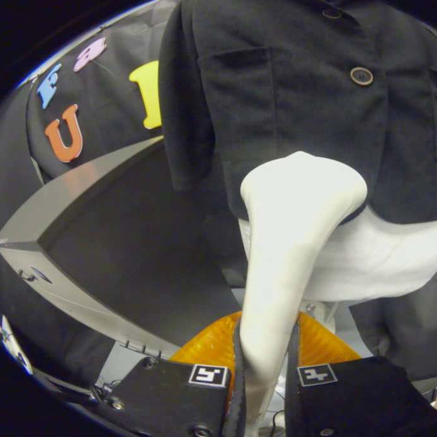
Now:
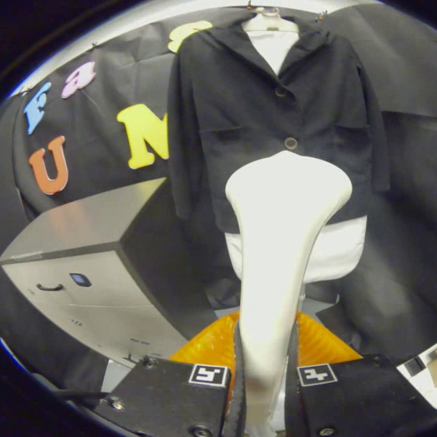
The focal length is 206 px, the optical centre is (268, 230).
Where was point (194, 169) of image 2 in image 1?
[200, 115]
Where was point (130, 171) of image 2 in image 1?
[146, 131]
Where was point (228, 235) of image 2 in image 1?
[241, 222]
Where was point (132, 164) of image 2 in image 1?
[148, 123]
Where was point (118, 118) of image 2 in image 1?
[131, 77]
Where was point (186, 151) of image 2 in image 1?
[187, 92]
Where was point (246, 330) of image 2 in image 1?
on the gripper
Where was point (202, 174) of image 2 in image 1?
[213, 123]
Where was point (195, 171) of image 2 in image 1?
[201, 118]
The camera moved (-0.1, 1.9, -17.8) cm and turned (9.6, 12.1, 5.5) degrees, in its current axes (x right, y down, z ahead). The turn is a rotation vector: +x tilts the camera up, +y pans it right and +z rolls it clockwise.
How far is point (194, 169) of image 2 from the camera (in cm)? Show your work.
In image 1: (200, 115)
Lens distortion: too large to triangulate
Depth by eye ≈ 41.4 cm
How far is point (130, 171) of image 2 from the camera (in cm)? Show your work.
In image 1: (146, 131)
Lens distortion: too large to triangulate
Depth by eye ≈ 66.5 cm
